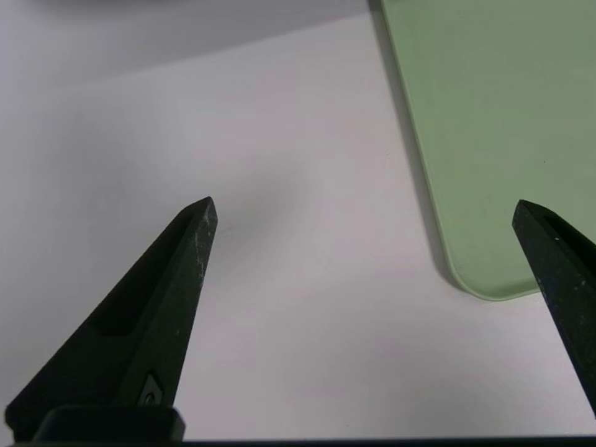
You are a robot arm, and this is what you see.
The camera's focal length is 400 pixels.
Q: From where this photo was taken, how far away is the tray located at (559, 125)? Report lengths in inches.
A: 10.8 in from the camera.
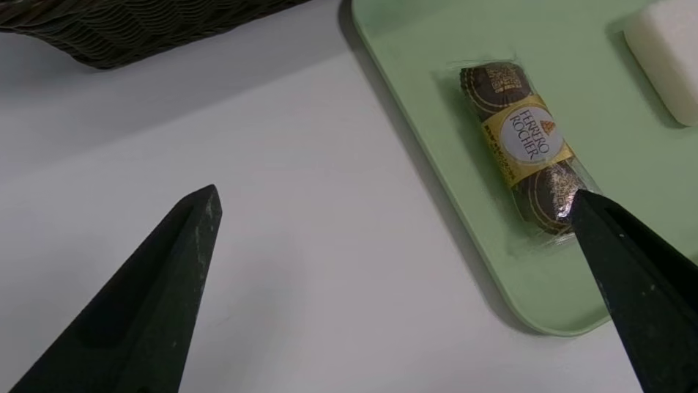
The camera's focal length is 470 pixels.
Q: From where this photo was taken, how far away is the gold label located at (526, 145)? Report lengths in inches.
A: 10.6 in from the camera.
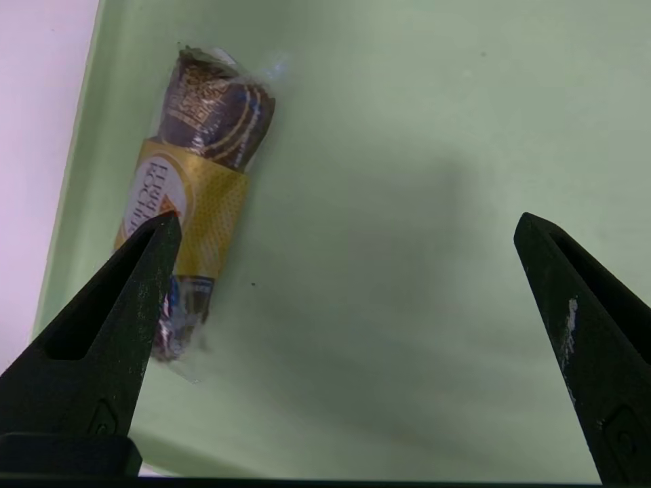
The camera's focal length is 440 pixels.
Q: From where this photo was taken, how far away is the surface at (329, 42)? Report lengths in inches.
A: 6.9 in from the camera.
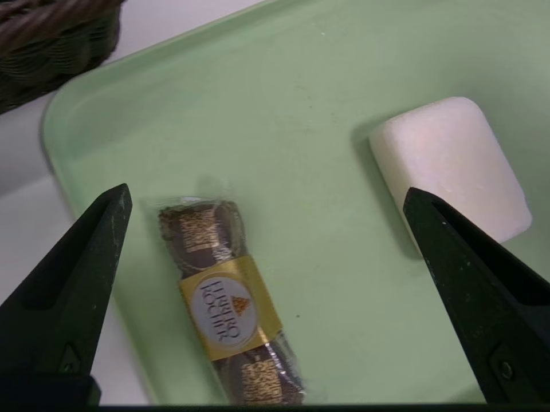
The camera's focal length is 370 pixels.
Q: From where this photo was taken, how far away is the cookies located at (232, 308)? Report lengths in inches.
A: 6.9 in from the camera.
